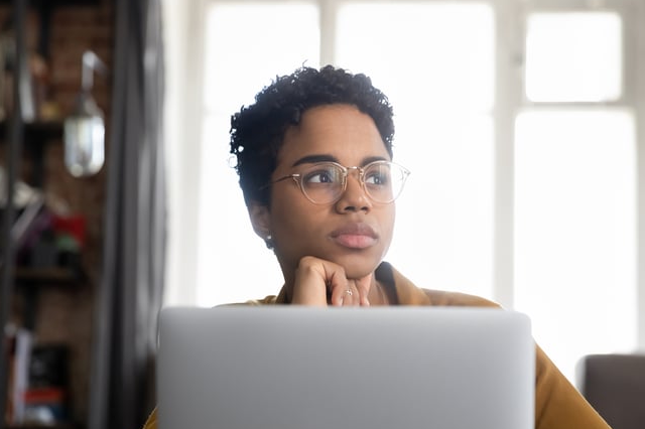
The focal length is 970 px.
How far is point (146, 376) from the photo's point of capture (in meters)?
3.77

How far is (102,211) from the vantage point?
3.93 meters

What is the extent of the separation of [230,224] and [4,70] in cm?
105

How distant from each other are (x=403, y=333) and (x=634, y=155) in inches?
130

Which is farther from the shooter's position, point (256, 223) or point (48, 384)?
point (48, 384)

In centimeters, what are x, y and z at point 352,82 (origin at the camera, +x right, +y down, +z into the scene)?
(4, -20, 146)

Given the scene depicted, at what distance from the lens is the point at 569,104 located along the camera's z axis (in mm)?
3893

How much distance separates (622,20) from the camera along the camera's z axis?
393 cm

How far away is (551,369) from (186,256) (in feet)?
9.80

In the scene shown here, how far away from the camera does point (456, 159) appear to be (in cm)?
391

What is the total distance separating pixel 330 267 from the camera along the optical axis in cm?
132

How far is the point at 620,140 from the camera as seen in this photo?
389 cm

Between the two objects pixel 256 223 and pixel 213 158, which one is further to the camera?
pixel 213 158

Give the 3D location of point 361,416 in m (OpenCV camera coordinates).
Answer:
(0.03, 0.17, 0.80)

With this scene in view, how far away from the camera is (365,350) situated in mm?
799

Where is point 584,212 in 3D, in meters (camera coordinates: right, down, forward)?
(1.04, -0.01, 3.88)

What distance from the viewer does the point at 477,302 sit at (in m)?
1.34

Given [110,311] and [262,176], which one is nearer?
[262,176]

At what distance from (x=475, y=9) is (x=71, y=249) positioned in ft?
6.14

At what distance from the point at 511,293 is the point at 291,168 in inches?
103

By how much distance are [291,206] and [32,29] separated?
9.69 ft
